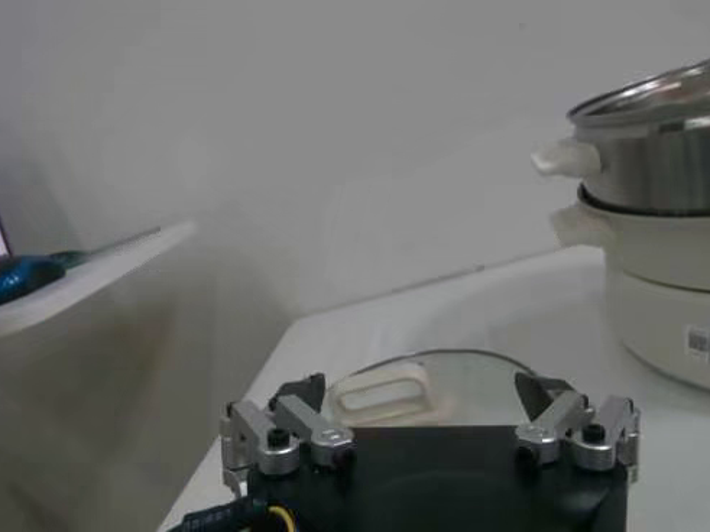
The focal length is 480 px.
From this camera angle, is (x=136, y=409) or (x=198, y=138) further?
(x=136, y=409)

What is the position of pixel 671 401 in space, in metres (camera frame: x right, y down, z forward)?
(0.242, 0.103, 0.340)

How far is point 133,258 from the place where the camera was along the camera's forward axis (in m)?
0.555

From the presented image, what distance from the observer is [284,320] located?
0.822m

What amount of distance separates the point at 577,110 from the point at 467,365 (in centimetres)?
27.1

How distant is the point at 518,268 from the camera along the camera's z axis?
0.693 m

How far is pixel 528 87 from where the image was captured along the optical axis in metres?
0.650

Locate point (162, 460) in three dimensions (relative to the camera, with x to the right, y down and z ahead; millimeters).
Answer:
(-374, 381, 958)

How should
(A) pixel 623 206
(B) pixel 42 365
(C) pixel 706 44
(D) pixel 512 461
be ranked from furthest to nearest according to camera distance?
1. (B) pixel 42 365
2. (C) pixel 706 44
3. (A) pixel 623 206
4. (D) pixel 512 461

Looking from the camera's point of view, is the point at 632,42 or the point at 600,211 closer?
the point at 600,211

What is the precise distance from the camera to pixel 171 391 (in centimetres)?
90.4

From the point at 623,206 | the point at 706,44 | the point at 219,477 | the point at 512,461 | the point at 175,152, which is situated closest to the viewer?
the point at 512,461

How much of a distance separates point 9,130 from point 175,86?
0.291 m

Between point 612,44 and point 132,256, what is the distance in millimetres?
670

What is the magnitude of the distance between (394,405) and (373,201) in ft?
1.313

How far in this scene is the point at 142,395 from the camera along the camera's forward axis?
3.005ft

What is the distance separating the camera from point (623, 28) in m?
0.608

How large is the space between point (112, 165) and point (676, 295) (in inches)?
31.14

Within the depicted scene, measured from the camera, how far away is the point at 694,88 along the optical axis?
441mm

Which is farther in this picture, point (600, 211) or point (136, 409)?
point (136, 409)

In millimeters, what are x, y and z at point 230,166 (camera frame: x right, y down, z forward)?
(-190, -153, 756)

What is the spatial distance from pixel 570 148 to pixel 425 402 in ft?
0.777

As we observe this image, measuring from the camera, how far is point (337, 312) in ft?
2.512
